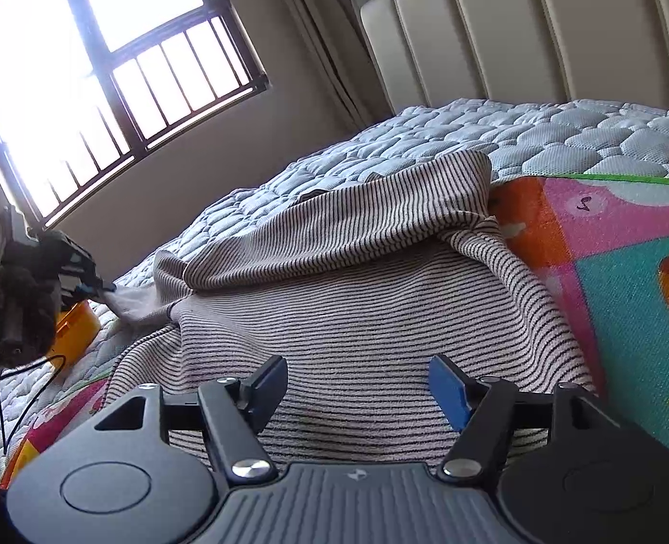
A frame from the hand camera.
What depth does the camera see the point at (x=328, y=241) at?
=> Approx. 26.3 cm.
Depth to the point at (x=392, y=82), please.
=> Approx. 80.6 cm.
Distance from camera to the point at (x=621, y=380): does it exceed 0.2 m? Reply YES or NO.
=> NO.
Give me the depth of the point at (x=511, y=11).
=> Approx. 40.6 cm.
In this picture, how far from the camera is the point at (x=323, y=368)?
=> Approx. 17.9 cm.
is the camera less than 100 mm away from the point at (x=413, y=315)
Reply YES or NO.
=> NO.
